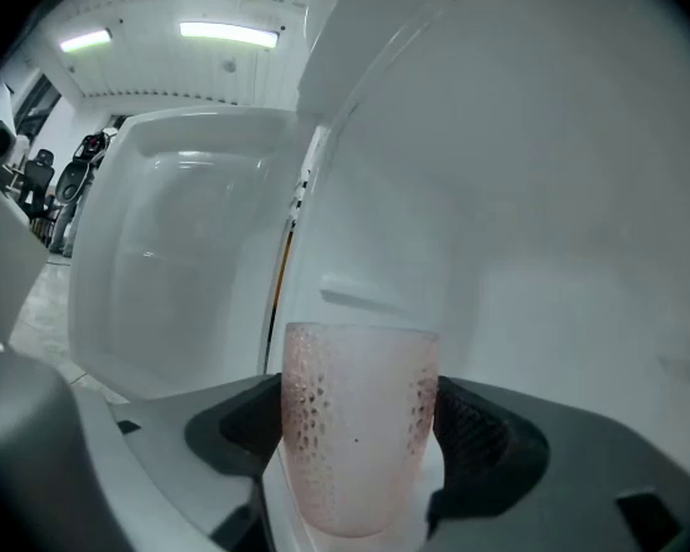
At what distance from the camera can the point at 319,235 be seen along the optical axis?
0.148 m

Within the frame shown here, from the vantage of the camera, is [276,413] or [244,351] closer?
[276,413]

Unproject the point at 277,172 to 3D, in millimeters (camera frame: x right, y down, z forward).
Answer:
(-66, -99, 167)

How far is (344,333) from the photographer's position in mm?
65

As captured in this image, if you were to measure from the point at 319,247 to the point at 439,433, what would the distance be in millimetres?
139

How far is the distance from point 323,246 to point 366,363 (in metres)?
0.104

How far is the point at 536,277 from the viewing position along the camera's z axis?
0.112m

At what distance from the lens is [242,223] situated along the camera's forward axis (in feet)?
0.553

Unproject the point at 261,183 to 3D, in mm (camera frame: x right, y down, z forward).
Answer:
(-84, -91, 172)

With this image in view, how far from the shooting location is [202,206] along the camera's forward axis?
167mm

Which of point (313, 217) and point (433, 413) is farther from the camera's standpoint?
point (313, 217)

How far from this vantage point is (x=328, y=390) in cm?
6.4

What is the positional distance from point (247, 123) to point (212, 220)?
113 millimetres

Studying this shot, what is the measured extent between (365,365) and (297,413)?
0.123 feet

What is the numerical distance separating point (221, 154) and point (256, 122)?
53 millimetres

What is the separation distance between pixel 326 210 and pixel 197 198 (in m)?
0.145

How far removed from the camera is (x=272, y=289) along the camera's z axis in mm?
154

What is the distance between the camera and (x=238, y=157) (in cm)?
17.7

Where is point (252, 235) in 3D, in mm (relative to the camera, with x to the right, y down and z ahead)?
(-85, -37, 165)

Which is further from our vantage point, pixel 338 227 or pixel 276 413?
pixel 338 227

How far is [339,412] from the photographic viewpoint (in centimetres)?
6.2
